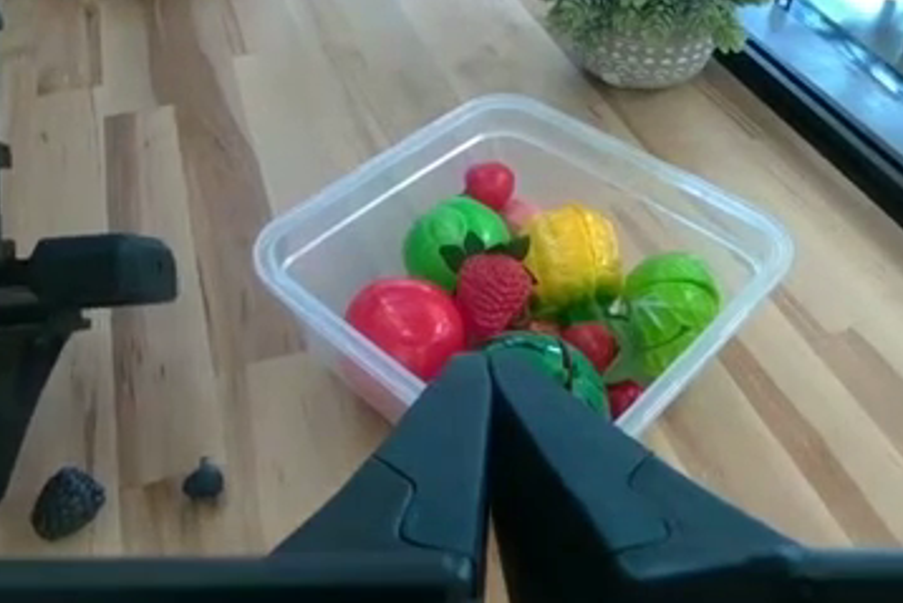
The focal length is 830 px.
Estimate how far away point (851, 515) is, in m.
0.318
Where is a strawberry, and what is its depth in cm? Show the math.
Location: (493, 278)
Endpoints: (456, 294), (528, 274)
Span in pixels = √((528 − 456)² + (294 − 274)²) = 75 px
Actual span ≈ 3.2 cm
Depth = focal length × actual span / span in pixels = 830 × 3.2 / 75 = 35.4 cm
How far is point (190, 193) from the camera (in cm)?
47.0
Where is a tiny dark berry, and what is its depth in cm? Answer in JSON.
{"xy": [66, 508], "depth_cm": 31.4}
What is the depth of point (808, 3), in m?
2.626
